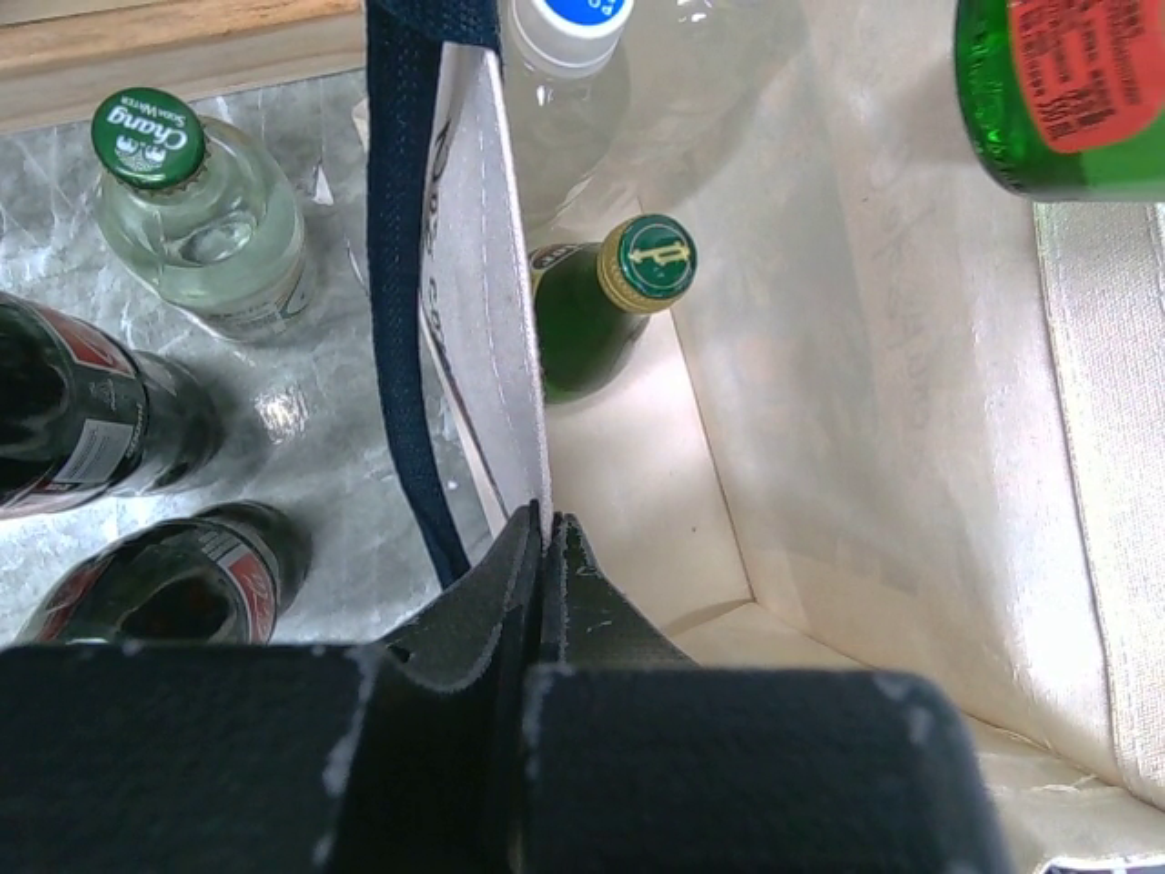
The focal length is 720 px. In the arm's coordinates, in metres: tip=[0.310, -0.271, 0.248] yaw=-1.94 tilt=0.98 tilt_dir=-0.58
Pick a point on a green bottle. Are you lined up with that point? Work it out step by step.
Green bottle: pixel (596, 290)
Going straight down, the gripper lands at: (432, 503)
Error right in the image ≈ 0.030 m
Error up in the image ≈ 0.070 m
Image right, in the arm's axes = (cos(yaw), sin(yaw)) = (cos(-1.94), sin(-1.94)) = (-0.361, -0.933)
Image up, in the arm's axes = (-sin(yaw), cos(yaw)) = (0.933, -0.361)
Move = error right × image right + error up × image up = 0.030 × (-0.361, -0.933) + 0.070 × (0.933, -0.361) = (0.054, -0.053) m
Goal = tip + move = (0.310, -0.271) + (0.054, -0.053) = (0.364, -0.324) m
Length of the move = √(0.054² + (-0.053)²) = 0.076 m
Lined up (within 0.02 m)? 0.076 ≥ 0.02, so no
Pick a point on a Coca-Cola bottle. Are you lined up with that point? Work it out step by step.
Coca-Cola bottle: pixel (102, 417)
Going straight down, the gripper lands at: (432, 503)
Error right in the image ≈ -0.106 m
Error up in the image ≈ 0.025 m
Image right, in the arm's axes = (cos(yaw), sin(yaw)) = (cos(-1.94), sin(-1.94)) = (-0.361, -0.933)
Image up, in the arm's axes = (-sin(yaw), cos(yaw)) = (0.933, -0.361)
Move = error right × image right + error up × image up = -0.106 × (-0.361, -0.933) + 0.025 × (0.933, -0.361) = (0.062, 0.090) m
Goal = tip + move = (0.310, -0.271) + (0.062, 0.090) = (0.372, -0.181) m
Length of the move = √(0.062² + 0.090²) = 0.109 m
Lined up (within 0.02 m)? 0.109 ≥ 0.02, so no
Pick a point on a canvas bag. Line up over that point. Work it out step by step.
Canvas bag: pixel (892, 405)
Going straight down, the gripper lands at: (432, 503)
Error right in the image ≈ 0.142 m
Error up in the image ≈ 0.040 m
Image right, in the arm's axes = (cos(yaw), sin(yaw)) = (cos(-1.94), sin(-1.94)) = (-0.361, -0.933)
Image up, in the arm's axes = (-sin(yaw), cos(yaw)) = (0.933, -0.361)
Move = error right × image right + error up × image up = 0.142 × (-0.361, -0.933) + 0.040 × (0.933, -0.361) = (-0.014, -0.147) m
Goal = tip + move = (0.310, -0.271) + (-0.014, -0.147) = (0.296, -0.418) m
Length of the move = √((-0.014)² + (-0.147)²) = 0.148 m
Lined up already (within 0.02 m)? 0.148 ≥ 0.02, so no
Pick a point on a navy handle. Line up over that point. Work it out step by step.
Navy handle: pixel (406, 28)
Going straight down, the gripper lands at: (432, 503)
Error right in the image ≈ -0.035 m
Error up in the image ≈ 0.093 m
Image right, in the arm's axes = (cos(yaw), sin(yaw)) = (cos(-1.94), sin(-1.94)) = (-0.361, -0.933)
Image up, in the arm's axes = (-sin(yaw), cos(yaw)) = (0.933, -0.361)
Move = error right × image right + error up × image up = -0.035 × (-0.361, -0.933) + 0.093 × (0.933, -0.361) = (0.099, -0.001) m
Goal = tip + move = (0.310, -0.271) + (0.099, -0.001) = (0.409, -0.272) m
Length of the move = √(0.099² + (-0.001)²) = 0.099 m
Lined up already (within 0.02 m)? 0.099 ≥ 0.02, so no
